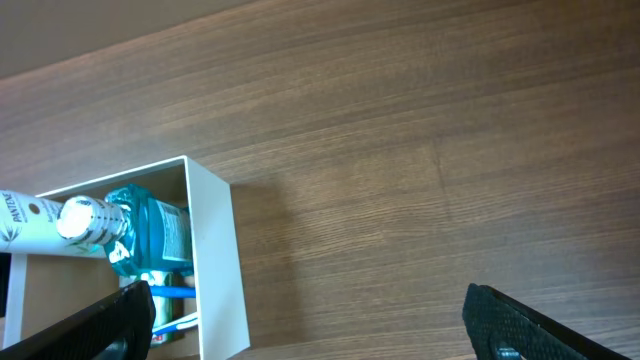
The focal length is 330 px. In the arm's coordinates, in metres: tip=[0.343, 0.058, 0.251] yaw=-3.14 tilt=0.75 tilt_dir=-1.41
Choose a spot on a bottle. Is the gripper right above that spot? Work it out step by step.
Bottle: at (130, 223)
Spot straight below the gripper: (352, 287)
Offset right in the picture ≈ -0.169 m
Offset up in the picture ≈ 0.047 m
Picture right, in the arm's axes = (cos(yaw), sin(yaw)) = (cos(-3.14), sin(-3.14)) = (-1.000, -0.002)
Picture up, in the arm's axes = (-sin(yaw), cos(yaw)) = (0.002, -1.000)
Move = offset right × picture right + offset up × picture up = -0.169 × (-1.000, -0.002) + 0.047 × (0.002, -1.000) = (0.169, -0.047) m
Target = tip + move = (0.343, 0.058) + (0.169, -0.047) = (0.512, 0.011) m
Distance to move = √(0.169² + (-0.047)²) = 0.175 m
Lined up (within 0.02 m)? 0.175 ≥ 0.02, so no
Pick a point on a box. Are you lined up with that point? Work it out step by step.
Box: at (58, 284)
Spot straight below the gripper: (352, 287)
Offset right in the picture ≈ -0.310 m
Offset up in the picture ≈ -0.002 m
Picture right, in the arm's axes = (cos(yaw), sin(yaw)) = (cos(-3.14), sin(-3.14)) = (-1.000, -0.002)
Picture up, in the arm's axes = (-sin(yaw), cos(yaw)) = (0.002, -1.000)
Move = offset right × picture right + offset up × picture up = -0.310 × (-1.000, -0.002) + (-0.002) × (0.002, -1.000) = (0.310, 0.003) m
Target = tip + move = (0.343, 0.058) + (0.310, 0.003) = (0.653, 0.061) m
Distance to move = √(0.310² + 0.003²) = 0.310 m
Lined up (within 0.02 m)? 0.310 ≥ 0.02, so no
